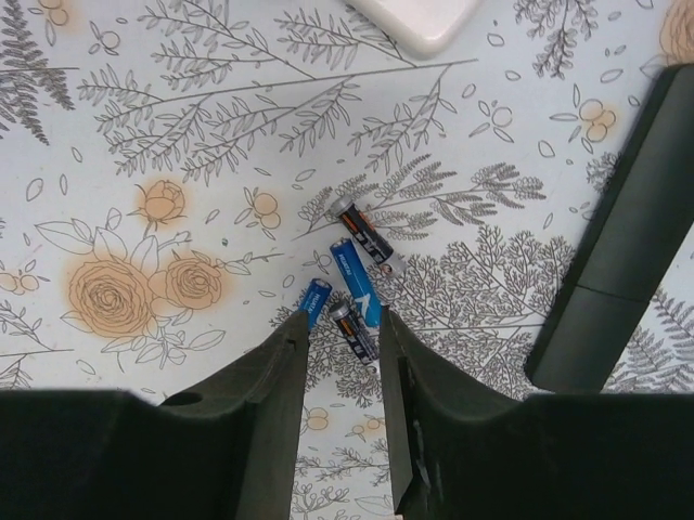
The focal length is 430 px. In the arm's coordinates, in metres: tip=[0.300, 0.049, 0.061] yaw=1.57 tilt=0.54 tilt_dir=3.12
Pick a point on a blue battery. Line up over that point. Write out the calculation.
Blue battery: at (350, 265)
Where the gripper would land: (343, 277)
Gap right in the image ≈ 0.003 m
Gap up in the image ≈ 0.005 m
Image right, in the arm's axes = (cos(yaw), sin(yaw)) = (cos(1.57), sin(1.57)) = (0.001, 1.000)
Image up, in the arm's axes = (-sin(yaw), cos(yaw)) = (-1.000, 0.001)
Move = gap right × image right + gap up × image up = 0.003 × (0.001, 1.000) + 0.005 × (-1.000, 0.001) = (-0.005, 0.003) m
New position = tip + move = (0.300, 0.049) + (-0.005, 0.003) = (0.295, 0.052) m
Length of the move = √((-0.005)² + 0.003²) = 0.006 m
Lined up before moving (within 0.02 m)? 0.006 < 0.02, so yes
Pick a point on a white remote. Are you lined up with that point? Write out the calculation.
White remote: at (423, 26)
Where the gripper would land: (343, 277)
Gap right in the image ≈ 0.028 m
Gap up in the image ≈ 0.097 m
Image right, in the arm's axes = (cos(yaw), sin(yaw)) = (cos(1.57), sin(1.57)) = (0.001, 1.000)
Image up, in the arm's axes = (-sin(yaw), cos(yaw)) = (-1.000, 0.001)
Move = gap right × image right + gap up × image up = 0.028 × (0.001, 1.000) + 0.097 × (-1.000, 0.001) = (-0.097, 0.028) m
New position = tip + move = (0.300, 0.049) + (-0.097, 0.028) = (0.203, 0.077) m
Length of the move = √((-0.097)² + 0.028²) = 0.101 m
Lined up (within 0.02 m)? 0.101 ≥ 0.02, so no
